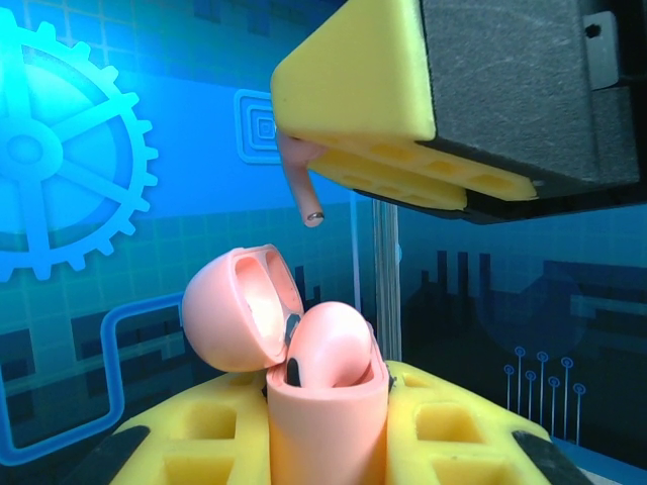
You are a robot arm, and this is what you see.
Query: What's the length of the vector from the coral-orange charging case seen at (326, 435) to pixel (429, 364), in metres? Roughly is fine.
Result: 0.83
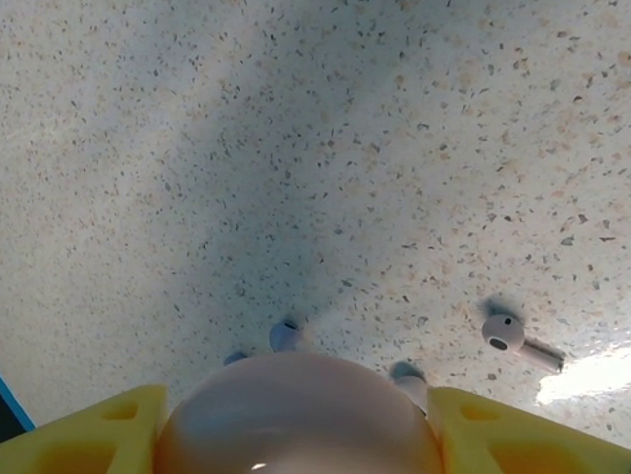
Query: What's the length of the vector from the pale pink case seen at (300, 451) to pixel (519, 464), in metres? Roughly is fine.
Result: 0.03
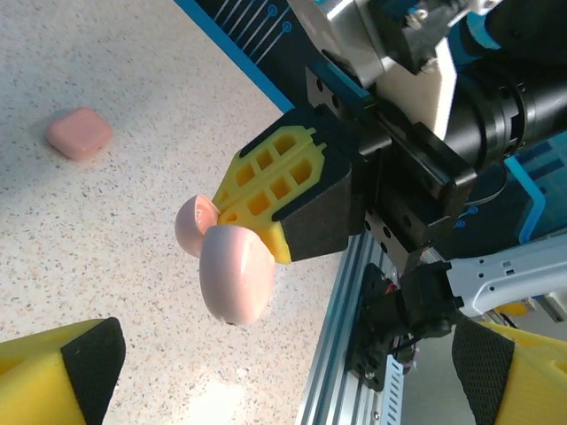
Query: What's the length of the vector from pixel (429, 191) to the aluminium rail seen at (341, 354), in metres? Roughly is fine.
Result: 0.38
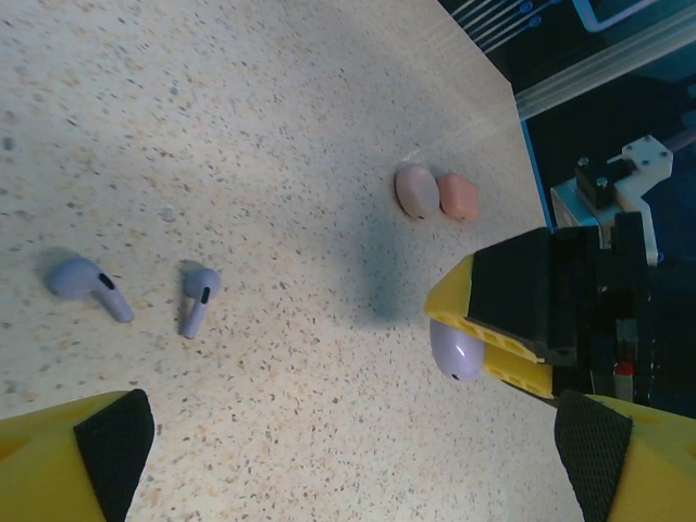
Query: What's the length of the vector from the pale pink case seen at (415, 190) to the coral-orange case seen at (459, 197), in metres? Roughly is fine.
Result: 0.08
